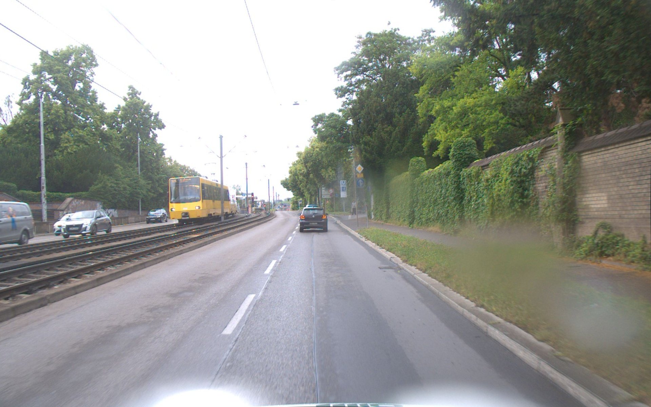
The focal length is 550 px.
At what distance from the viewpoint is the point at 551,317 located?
631cm

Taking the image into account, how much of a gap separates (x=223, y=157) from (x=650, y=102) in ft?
130

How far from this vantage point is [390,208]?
123 feet

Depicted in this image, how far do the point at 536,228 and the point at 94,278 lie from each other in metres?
11.0

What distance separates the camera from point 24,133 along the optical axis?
62493mm

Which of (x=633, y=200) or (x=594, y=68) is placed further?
(x=633, y=200)

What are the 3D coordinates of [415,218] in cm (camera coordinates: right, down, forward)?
(456, 96, 2949)

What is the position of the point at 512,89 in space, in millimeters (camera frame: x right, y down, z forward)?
(10107, -5856, 30412)

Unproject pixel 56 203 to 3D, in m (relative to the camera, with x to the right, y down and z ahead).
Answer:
(-28.22, 0.33, 56.39)

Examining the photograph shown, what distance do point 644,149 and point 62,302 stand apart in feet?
35.7

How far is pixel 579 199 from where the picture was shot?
1295 centimetres

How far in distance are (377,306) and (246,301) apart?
216 centimetres

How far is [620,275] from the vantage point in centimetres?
956

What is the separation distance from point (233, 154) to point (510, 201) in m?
35.7

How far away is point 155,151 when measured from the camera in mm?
72754

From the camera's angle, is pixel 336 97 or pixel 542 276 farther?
pixel 336 97

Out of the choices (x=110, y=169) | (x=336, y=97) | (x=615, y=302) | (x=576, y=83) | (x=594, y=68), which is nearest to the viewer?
(x=615, y=302)

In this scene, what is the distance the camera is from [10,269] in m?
13.3

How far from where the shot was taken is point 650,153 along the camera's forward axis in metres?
10.4

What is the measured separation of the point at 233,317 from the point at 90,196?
5414 cm

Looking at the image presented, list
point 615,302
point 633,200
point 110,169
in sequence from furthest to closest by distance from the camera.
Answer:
point 110,169 > point 633,200 > point 615,302

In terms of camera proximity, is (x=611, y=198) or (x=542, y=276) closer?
(x=542, y=276)

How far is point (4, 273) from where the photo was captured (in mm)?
13038
